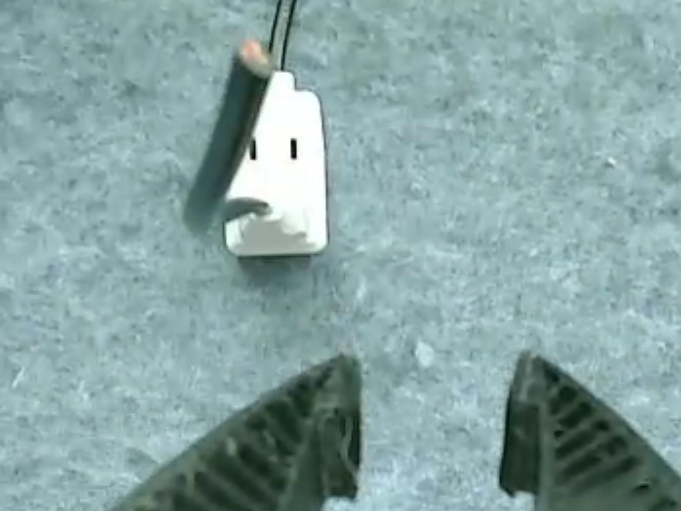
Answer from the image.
What depth does the camera see pixel (194, 340) at? Tell me briefly.
Maybe 0.280 metres.
Taking 0.4 metres as the threshold, is the outlet socket at (281, 172) beyond it from the camera? True or false?
false
What distance separates pixel (469, 129) from the camera? Tell me briefly.
Roughly 0.277 metres from the viewpoint.
How far does pixel (276, 439) lie from the point of view of this shot? Tell me briefly.
0.110 metres from the camera.
Work out which of pixel (664, 24) and pixel (570, 443) is closer to the camera. Answer in a sentence.
The nearer one is pixel (570, 443).
Under 0.19 metres from the camera, pixel (203, 233)? True or false?
false
How far from the camera would you say pixel (38, 313) is? Tell me briefly.
Approximately 0.284 metres.
